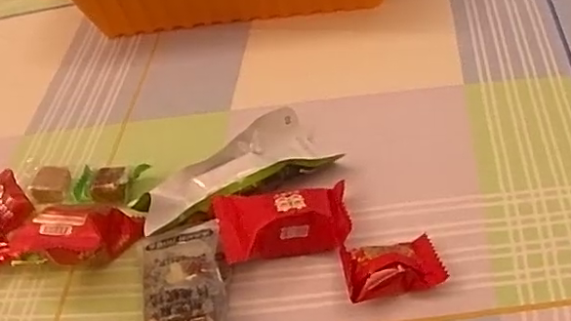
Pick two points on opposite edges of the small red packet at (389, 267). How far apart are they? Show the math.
Actual size ≈ 4.6 cm
Opposite edges: (344, 276), (440, 258)
Size in pixels = sqrt((440 - 344)^2 + (276 - 258)^2) = 98 px
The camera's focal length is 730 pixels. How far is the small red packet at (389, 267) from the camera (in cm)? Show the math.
Depth = focal length * actual size / size in pixels = 730 * 4.6 / 98 = 34.3 cm
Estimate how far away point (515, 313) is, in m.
0.326
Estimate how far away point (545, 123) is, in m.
0.417
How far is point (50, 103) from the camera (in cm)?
48.0
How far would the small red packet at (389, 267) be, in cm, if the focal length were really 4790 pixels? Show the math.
Depth = focal length * actual size / size in pixels = 4790 * 4.6 / 98 = 224.8 cm
